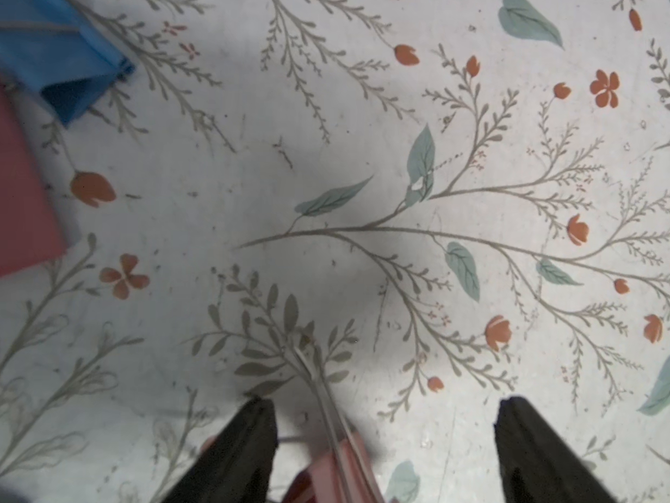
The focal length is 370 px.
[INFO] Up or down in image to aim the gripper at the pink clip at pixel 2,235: up
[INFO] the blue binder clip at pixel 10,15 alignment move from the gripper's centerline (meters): 0.099 left, 0.087 up
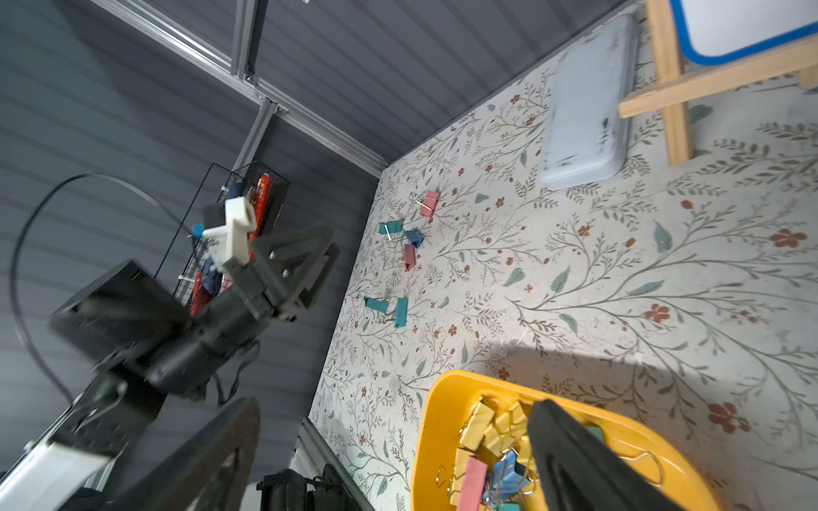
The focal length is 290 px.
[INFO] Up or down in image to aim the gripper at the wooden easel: up
